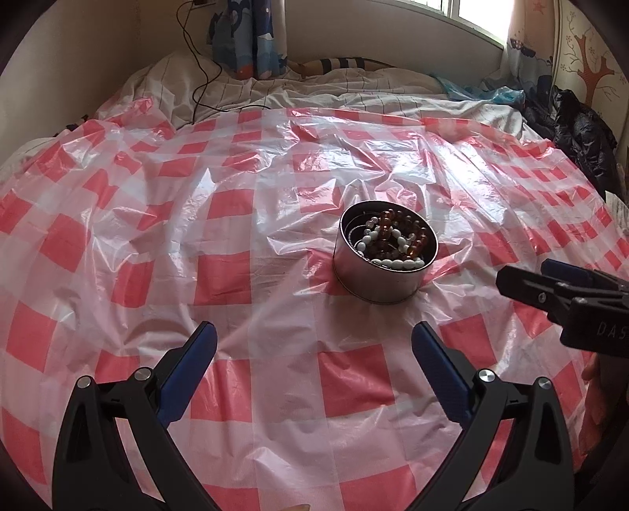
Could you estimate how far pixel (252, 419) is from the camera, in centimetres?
around 14.9 cm

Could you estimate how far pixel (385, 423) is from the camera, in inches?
around 5.9 in

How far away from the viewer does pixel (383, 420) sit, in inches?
around 6.0 in

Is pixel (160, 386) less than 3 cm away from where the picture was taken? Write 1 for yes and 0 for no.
0

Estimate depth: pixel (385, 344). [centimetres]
around 19.0 cm

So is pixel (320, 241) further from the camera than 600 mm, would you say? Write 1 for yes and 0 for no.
0

